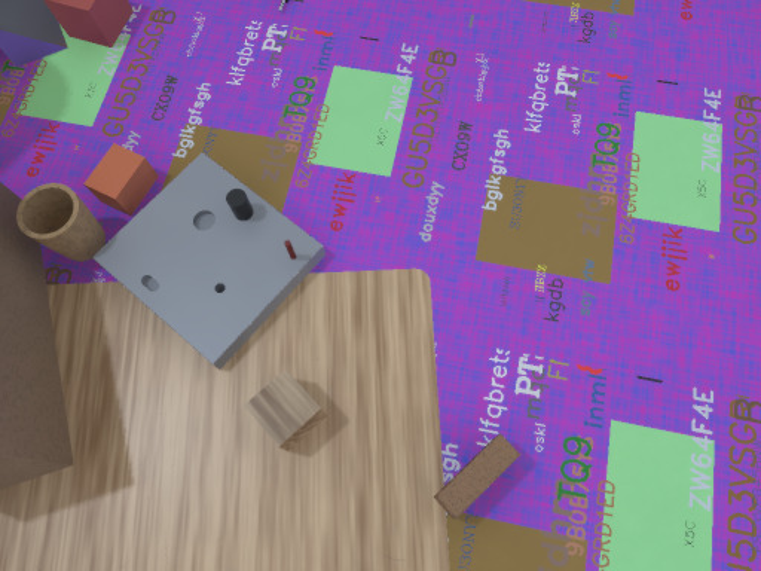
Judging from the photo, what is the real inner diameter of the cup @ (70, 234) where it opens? approx. 3.9 centimeters
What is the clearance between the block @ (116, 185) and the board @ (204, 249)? approx. 1.6 centimeters
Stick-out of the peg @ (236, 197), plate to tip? approx. 2.5 centimeters
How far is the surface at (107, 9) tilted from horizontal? approx. 90 deg
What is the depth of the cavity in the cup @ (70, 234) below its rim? approx. 5.2 centimeters
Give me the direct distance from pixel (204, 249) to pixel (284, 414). approx. 15.3 centimeters
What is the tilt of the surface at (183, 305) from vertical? approx. 90 deg
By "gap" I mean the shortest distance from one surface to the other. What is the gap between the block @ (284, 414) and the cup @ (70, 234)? approx. 18.8 centimeters
